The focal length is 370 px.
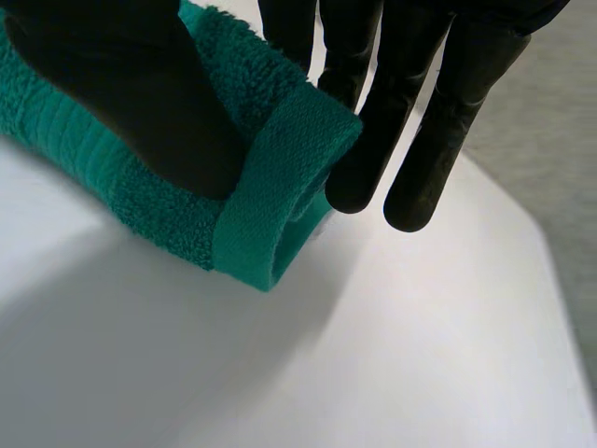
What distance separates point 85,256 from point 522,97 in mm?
591

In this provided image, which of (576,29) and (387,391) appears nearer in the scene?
(387,391)

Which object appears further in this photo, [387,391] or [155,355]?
[387,391]

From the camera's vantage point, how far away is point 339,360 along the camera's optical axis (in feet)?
0.503

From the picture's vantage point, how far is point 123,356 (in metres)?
0.111

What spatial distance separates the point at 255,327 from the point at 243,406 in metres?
0.028

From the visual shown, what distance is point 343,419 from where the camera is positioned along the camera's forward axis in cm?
13.8

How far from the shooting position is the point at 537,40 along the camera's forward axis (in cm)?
48.6

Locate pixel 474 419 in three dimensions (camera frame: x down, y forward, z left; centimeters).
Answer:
(9.7, 17.8, -8.8)

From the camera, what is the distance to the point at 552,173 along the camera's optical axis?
53.9 cm

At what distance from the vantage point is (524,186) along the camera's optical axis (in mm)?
563

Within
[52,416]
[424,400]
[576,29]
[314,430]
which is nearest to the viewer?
[52,416]

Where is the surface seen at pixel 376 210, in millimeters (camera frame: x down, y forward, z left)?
(-7, 239, -53)

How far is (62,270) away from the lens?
4.53 inches

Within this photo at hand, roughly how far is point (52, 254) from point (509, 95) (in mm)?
594

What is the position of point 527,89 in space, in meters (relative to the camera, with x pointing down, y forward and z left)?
(-0.186, 0.513, -0.327)

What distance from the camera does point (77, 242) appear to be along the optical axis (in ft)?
0.401

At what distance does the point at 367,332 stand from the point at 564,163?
1.714ft

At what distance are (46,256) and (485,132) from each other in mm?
596

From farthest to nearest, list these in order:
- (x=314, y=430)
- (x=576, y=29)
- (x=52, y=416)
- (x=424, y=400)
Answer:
(x=576, y=29) → (x=424, y=400) → (x=314, y=430) → (x=52, y=416)

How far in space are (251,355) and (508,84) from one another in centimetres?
55.9

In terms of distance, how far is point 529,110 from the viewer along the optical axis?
20.54 inches

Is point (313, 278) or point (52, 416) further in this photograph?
point (313, 278)
